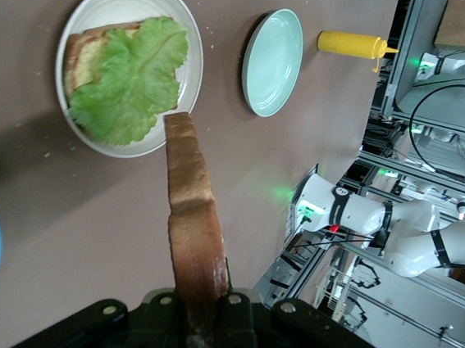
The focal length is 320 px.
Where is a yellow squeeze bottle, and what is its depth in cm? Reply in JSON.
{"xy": [351, 42], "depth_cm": 74.2}
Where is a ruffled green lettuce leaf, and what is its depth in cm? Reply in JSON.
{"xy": [129, 78], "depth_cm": 33.5}
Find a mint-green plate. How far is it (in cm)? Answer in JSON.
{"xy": [273, 61], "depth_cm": 63.8}
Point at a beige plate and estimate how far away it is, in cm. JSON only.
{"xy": [97, 4], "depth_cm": 31.1}
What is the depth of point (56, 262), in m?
0.39
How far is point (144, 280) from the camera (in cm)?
54.4
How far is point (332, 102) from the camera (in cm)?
105.8
